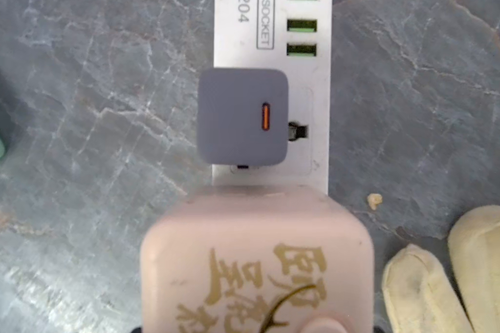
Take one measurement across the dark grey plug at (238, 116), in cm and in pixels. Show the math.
Real size: about 2.9 cm
Endpoints: (197, 116), (287, 118)
Size in pixels = sqrt((287 - 197)^2 + (118 - 116)^2) = 90 px
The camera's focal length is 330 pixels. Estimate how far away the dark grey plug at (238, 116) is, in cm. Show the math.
Distance = focal length * real size / size in pixels = 330 * 2.9 / 90 = 10.6 cm
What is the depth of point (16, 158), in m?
0.16
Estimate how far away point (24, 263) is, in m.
0.16
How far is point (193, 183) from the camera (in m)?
0.16
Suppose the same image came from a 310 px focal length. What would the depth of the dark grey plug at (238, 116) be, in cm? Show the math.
Distance = focal length * real size / size in pixels = 310 * 2.9 / 90 = 10.0 cm
